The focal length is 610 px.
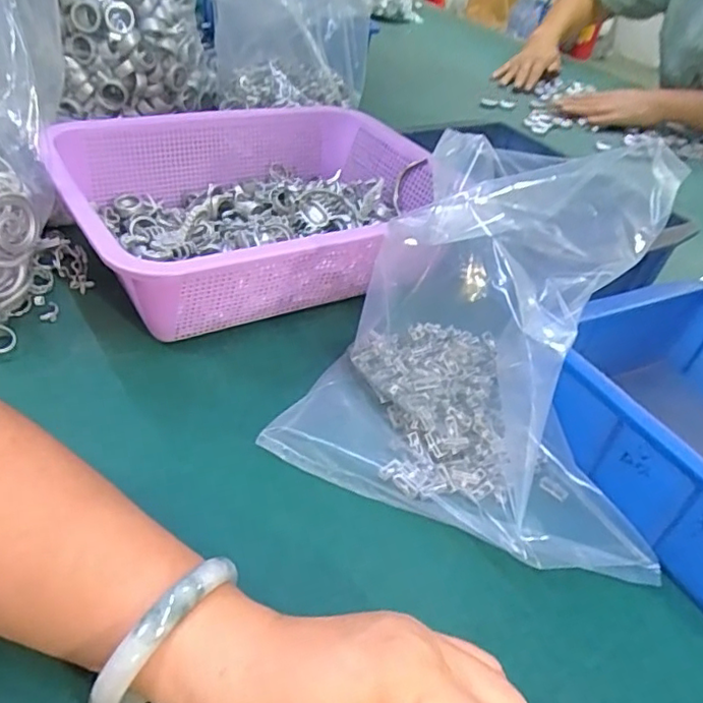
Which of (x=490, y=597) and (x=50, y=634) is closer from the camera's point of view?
(x=50, y=634)

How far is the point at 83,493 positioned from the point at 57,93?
0.436m

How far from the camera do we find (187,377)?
37.9 cm

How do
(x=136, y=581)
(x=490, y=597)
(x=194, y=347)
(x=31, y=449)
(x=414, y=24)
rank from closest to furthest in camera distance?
1. (x=136, y=581)
2. (x=31, y=449)
3. (x=490, y=597)
4. (x=194, y=347)
5. (x=414, y=24)

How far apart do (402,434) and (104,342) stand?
0.202 m

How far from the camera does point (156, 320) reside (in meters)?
0.375

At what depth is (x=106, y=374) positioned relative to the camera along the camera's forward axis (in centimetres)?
37.0

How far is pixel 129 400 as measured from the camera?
0.359 metres

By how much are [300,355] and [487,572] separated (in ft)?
0.585

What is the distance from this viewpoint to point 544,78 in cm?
100.8

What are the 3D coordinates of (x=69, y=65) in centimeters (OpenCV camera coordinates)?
(-25.1, -25.5, 52.4)

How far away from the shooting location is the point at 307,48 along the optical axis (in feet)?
2.028

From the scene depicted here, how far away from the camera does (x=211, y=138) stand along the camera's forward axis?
52.3 cm

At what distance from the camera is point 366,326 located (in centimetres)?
41.6

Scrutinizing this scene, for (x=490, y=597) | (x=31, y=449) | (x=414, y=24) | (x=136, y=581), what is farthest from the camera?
(x=414, y=24)

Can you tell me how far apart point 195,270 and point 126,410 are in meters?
0.093

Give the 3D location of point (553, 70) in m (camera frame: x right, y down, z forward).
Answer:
(0.320, -0.449, 1.010)

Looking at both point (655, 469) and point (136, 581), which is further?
point (655, 469)

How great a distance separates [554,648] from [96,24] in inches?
21.93

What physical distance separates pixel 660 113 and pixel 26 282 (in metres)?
0.851

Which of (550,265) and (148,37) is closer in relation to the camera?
(550,265)

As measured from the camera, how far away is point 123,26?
0.507m

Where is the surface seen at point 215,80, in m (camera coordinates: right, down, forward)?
(-0.147, -0.291, 0.646)
